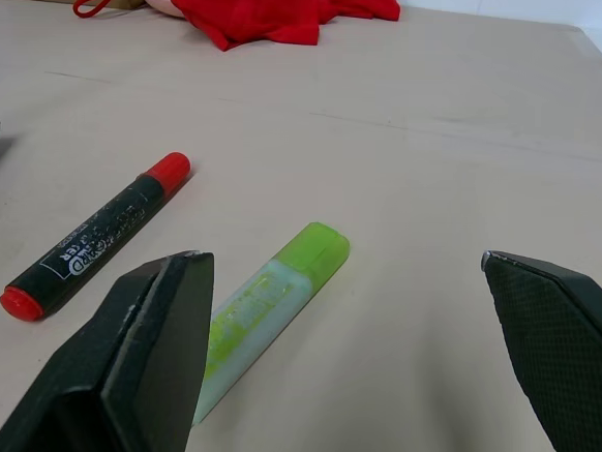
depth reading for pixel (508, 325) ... 3.5 inches
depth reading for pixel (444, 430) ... 5.1 inches
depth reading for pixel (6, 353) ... 6.2 inches
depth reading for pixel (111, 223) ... 7.6 inches
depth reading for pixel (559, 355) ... 2.8 inches
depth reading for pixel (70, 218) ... 8.6 inches
